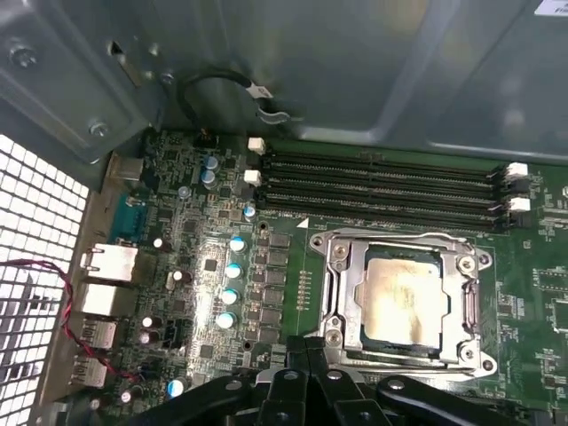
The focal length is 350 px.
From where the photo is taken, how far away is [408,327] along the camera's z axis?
0.595 ft

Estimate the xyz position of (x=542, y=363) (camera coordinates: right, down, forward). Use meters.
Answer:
(0.137, 0.077, 0.183)

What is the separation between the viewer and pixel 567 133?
0.601 ft

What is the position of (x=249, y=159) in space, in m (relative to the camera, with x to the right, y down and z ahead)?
(-0.018, -0.032, 0.198)

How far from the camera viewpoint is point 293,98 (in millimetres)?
187

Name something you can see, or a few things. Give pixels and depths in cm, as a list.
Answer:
- shiny bare-metal cover (343, 294): 18.9 cm
- cpu (403, 297): 18.5 cm
- case wall (356, 61): 15.4 cm
- board (204, 274): 19.8 cm

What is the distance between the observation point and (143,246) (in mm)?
202

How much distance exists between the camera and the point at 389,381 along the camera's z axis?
10.8 centimetres

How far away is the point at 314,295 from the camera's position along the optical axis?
7.63 inches

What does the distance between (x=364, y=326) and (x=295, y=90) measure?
0.127m

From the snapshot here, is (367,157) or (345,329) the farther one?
(367,157)

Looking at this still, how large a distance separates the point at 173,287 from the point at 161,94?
0.103 metres

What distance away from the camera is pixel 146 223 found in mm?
206

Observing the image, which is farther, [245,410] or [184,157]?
[184,157]

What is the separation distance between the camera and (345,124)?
206mm

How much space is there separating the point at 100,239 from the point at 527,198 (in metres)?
0.237

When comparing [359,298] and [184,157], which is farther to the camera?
[184,157]

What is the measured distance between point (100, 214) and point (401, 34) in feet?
0.538
